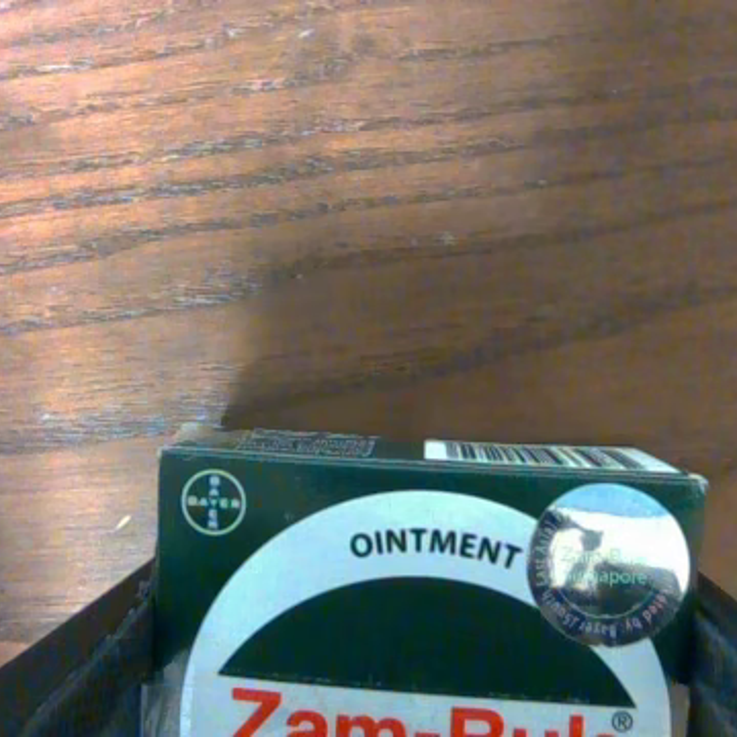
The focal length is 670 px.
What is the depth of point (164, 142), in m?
0.103
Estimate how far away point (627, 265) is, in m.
0.101
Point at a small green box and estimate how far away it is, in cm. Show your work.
Location: (418, 590)
Opposite edges: (156, 579), (690, 598)
Span in the image = sqrt((690 - 156)^2 + (598 - 579)^2) = 534 px
Actual span ≈ 6.0 cm
Distance = focal length * actual span / span in the image = 670 * 6.0 / 534 = 7.5 cm
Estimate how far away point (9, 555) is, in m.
0.104
